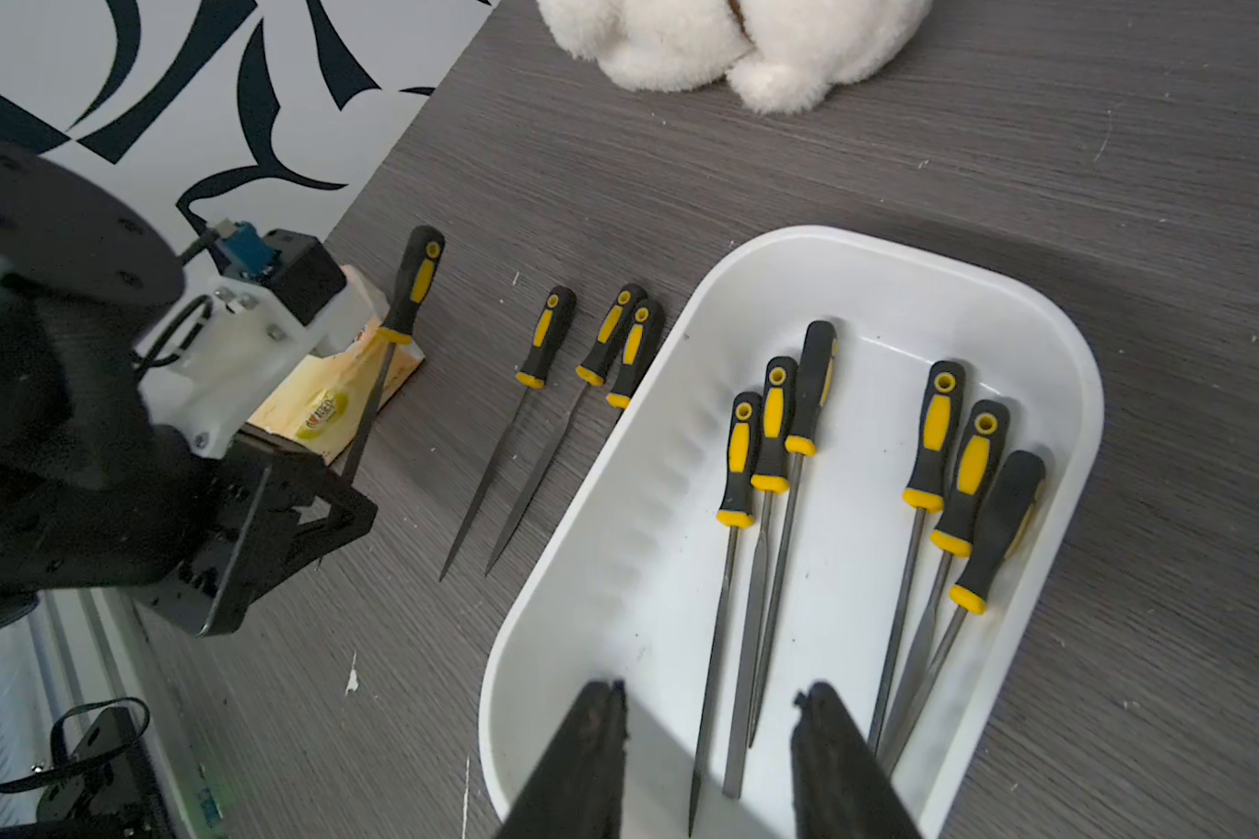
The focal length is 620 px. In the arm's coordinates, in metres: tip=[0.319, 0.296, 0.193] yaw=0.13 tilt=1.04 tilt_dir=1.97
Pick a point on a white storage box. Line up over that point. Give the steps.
White storage box: at (823, 246)
Where the gripper would land: (907, 729)
Offset right in the picture ≈ -0.002 m
Offset up in the picture ≈ 0.169 m
Picture right, in the arm's axes = (cos(yaw), sin(yaw)) = (cos(0.13), sin(0.13)) = (0.992, 0.130)
Picture up, in the arm's axes = (-sin(yaw), cos(yaw)) = (-0.130, 0.992)
Move = offset right · picture right + offset up · picture up = -0.002 · (0.992, 0.130) + 0.169 · (-0.130, 0.992) = (-0.024, 0.167) m
Goal = tip + move = (0.319, 0.296) + (-0.024, 0.167) = (0.295, 0.463) m
Distance to move = √((-0.024)² + 0.167²) = 0.169 m
Lined up before the move (within 0.02 m)? 0.169 ≥ 0.02, so no
